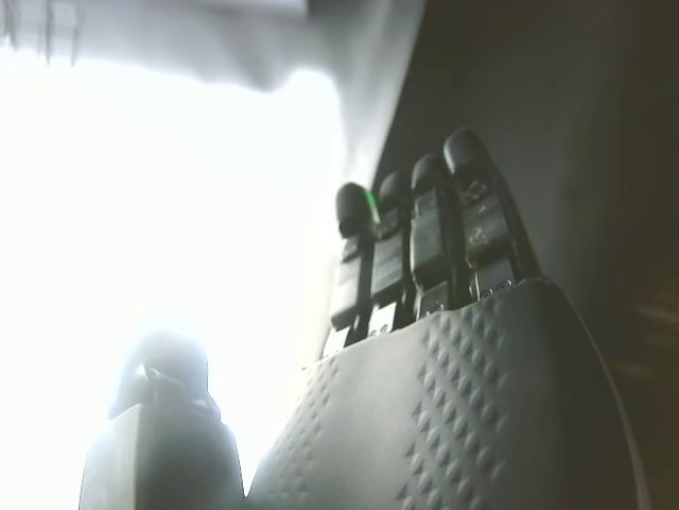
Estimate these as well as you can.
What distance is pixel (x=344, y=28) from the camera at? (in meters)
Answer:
0.371
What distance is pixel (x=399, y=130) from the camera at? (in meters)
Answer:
0.407
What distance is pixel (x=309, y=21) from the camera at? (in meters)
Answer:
0.369
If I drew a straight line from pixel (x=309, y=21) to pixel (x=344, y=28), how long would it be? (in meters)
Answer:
0.038
